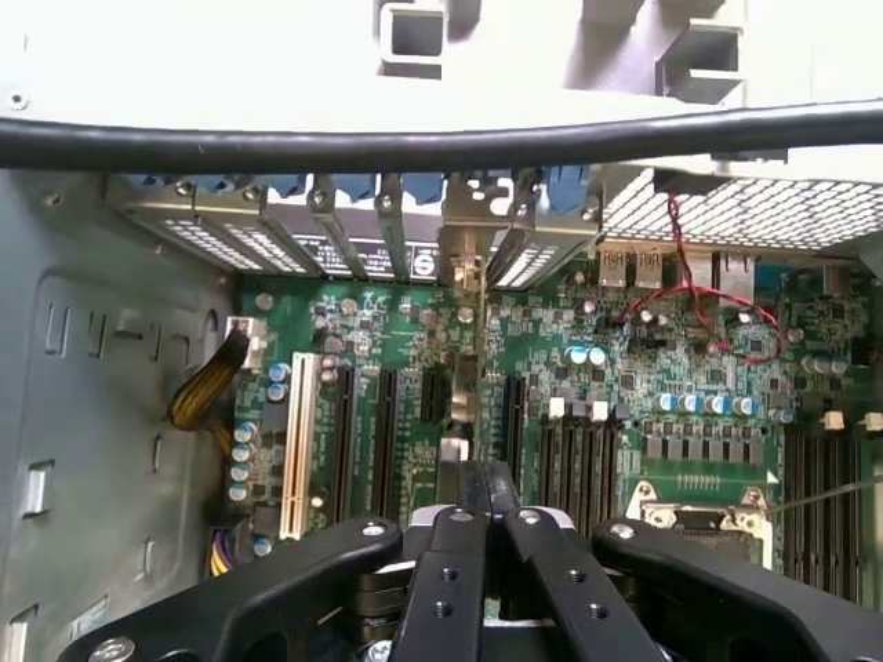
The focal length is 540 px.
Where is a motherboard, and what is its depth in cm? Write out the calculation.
Location: (617, 414)
Endpoints: (238, 386), (868, 434)
Apparent size = sqrt((868 - 238)^2 + (434 - 386)^2) = 632 px
Physical size ≈ 31.0 cm
Distance = focal length * physical size / apparent size = 540 * 31.0 / 632 = 26.5 cm
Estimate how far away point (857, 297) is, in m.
0.279
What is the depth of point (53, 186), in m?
0.139
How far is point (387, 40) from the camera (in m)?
0.258
